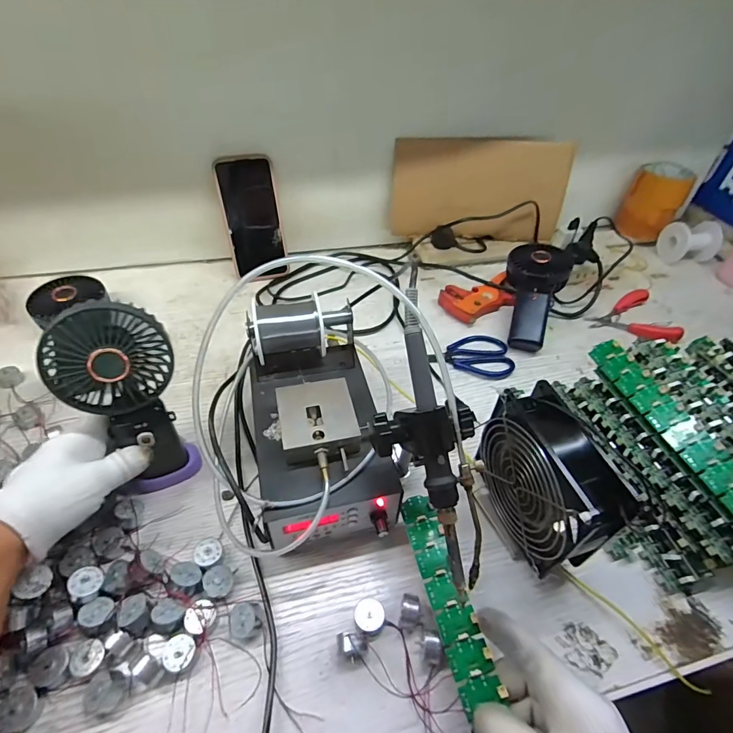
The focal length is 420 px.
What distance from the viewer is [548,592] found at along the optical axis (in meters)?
0.354

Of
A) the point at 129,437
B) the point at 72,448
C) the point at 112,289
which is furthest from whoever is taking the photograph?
the point at 112,289

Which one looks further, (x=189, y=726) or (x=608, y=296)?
(x=608, y=296)

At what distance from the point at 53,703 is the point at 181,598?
9.7 cm

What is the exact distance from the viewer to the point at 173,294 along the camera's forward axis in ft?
1.991

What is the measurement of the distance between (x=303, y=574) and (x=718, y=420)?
0.401 meters

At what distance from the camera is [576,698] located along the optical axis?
256mm

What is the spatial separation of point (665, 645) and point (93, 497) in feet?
1.516

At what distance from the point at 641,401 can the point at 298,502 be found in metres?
0.348

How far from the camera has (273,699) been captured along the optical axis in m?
0.298

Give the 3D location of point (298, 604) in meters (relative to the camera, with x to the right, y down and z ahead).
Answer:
(-0.055, 0.194, 0.343)

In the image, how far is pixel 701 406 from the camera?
0.400m

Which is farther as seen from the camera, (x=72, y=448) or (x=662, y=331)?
(x=662, y=331)

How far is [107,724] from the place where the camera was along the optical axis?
287 millimetres

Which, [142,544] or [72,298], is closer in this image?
[142,544]

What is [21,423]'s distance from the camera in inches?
17.35

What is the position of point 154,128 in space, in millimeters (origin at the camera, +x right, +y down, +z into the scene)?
(-293, -329, 581)

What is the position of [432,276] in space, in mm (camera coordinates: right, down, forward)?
(106, -144, 671)

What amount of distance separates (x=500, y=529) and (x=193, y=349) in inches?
16.31

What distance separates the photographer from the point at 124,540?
363 millimetres

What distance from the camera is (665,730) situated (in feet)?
2.321

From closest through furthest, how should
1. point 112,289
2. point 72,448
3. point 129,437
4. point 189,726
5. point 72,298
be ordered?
point 189,726 < point 72,448 < point 129,437 < point 72,298 < point 112,289

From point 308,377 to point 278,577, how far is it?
0.179m
